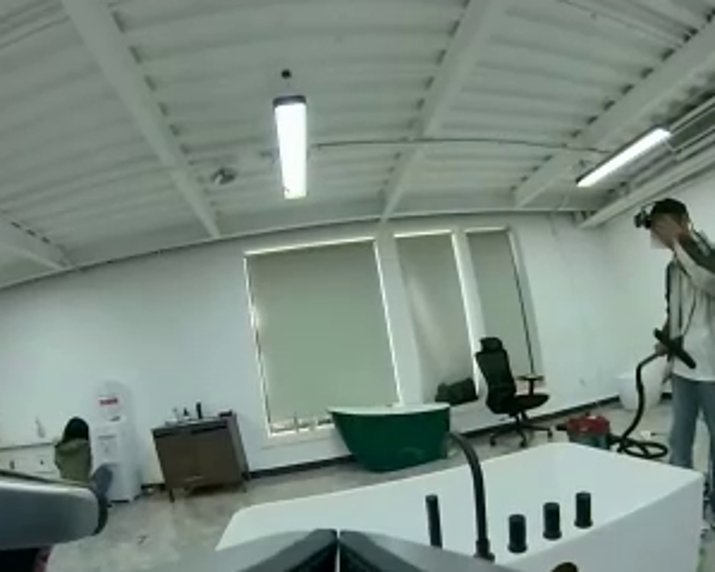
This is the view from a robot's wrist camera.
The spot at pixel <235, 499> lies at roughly 112.5 inches from the camera.
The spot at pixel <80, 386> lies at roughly 133.3 inches from the camera.
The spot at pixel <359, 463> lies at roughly 132.3 inches from the camera.
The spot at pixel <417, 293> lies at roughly 173.1 inches from the camera.
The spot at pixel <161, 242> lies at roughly 147.7 inches from the camera.
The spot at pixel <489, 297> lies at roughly 177.1 inches from the camera.
